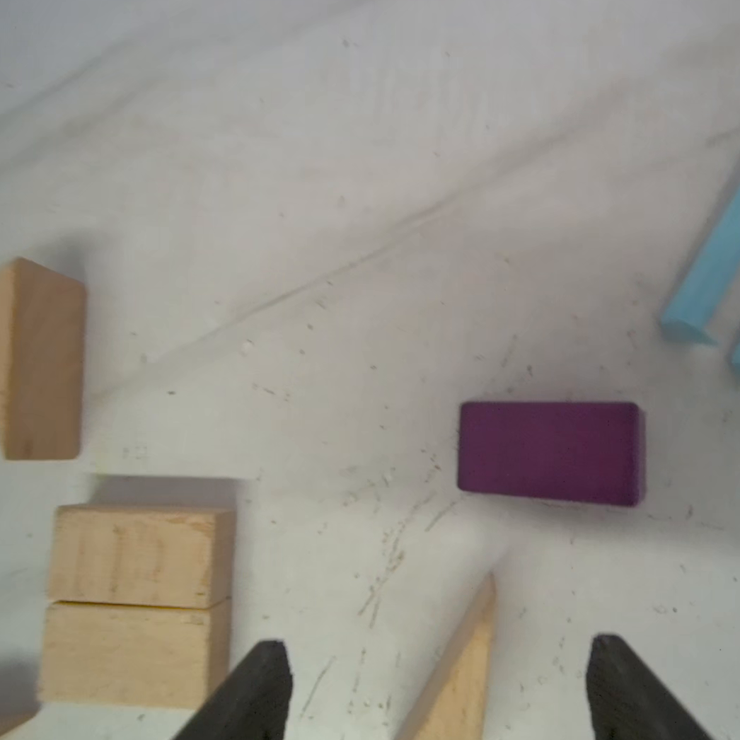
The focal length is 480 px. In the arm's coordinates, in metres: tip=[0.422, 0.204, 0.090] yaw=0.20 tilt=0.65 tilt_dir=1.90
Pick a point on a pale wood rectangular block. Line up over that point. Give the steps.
Pale wood rectangular block: at (122, 654)
Spot straight below the gripper: (456, 590)
Error right in the image ≈ -0.111 m
Error up in the image ≈ -0.019 m
Image right, in the arm's axes = (cos(yaw), sin(yaw)) = (cos(0.20), sin(0.20)) = (0.980, 0.199)
Image up, in the arm's axes = (-sin(yaw), cos(yaw)) = (-0.199, 0.980)
Move = error right × image right + error up × image up = -0.111 × (0.980, 0.199) + (-0.019) × (-0.199, 0.980) = (-0.105, -0.041) m
Goal = tip + move = (0.422, 0.204) + (-0.105, -0.041) = (0.317, 0.163) m
Length of the move = √((-0.105)² + (-0.041)²) = 0.113 m
Already lined up (within 0.02 m)? 0.113 ≥ 0.02, so no
